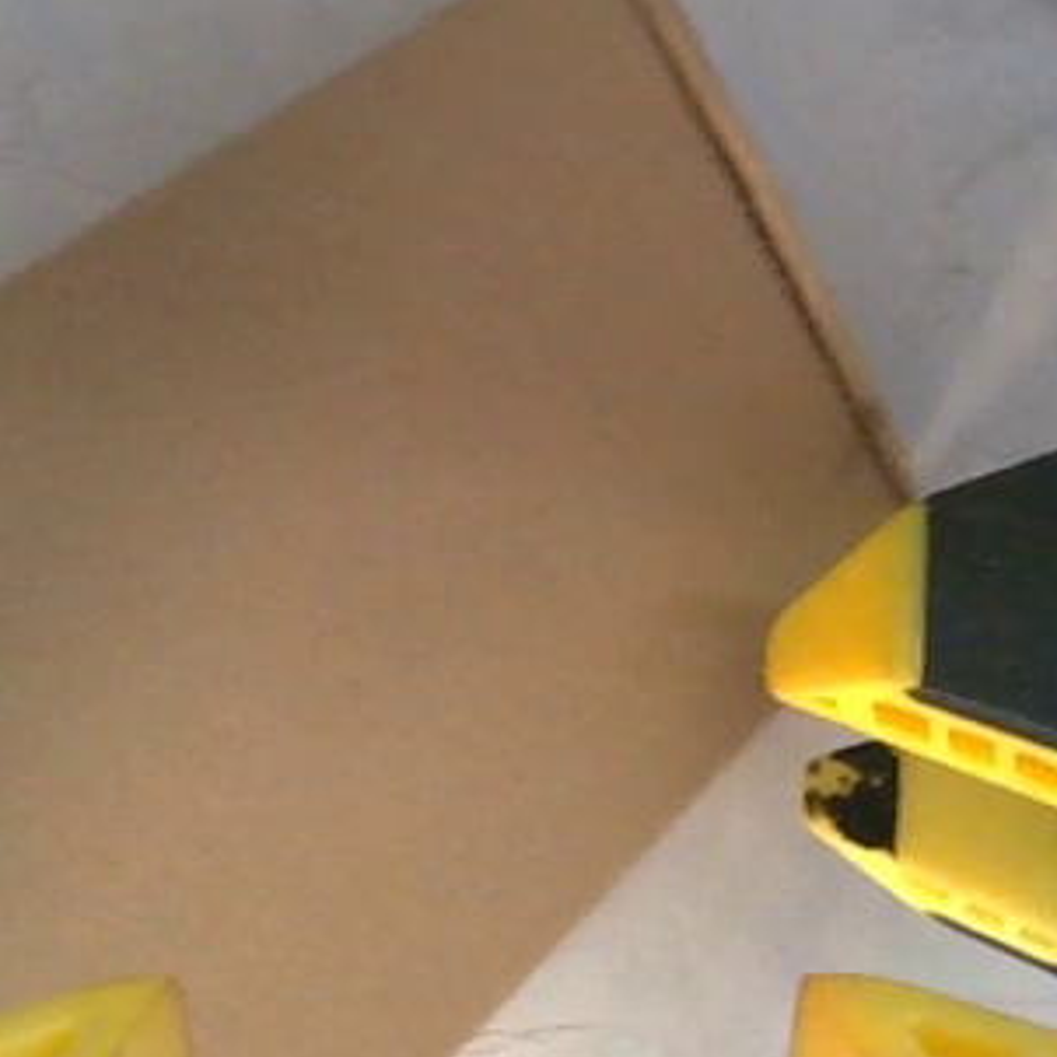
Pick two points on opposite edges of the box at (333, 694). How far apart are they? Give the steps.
True size ≈ 13.8 cm
Edge pixels: (58, 254), (516, 987)
Size in the image = √((516 − 58)² + (987 − 254)²) = 864 px
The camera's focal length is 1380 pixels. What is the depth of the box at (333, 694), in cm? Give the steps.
Distance = focal length × true size ÷ size in the image = 1380 × 13.8 ÷ 864 = 22.0 cm
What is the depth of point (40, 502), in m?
0.19
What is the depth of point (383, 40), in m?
0.27
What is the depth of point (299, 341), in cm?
21.4
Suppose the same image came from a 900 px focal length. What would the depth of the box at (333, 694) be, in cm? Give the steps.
Distance = focal length × true size ÷ size in the image = 900 × 13.8 ÷ 864 = 14.4 cm
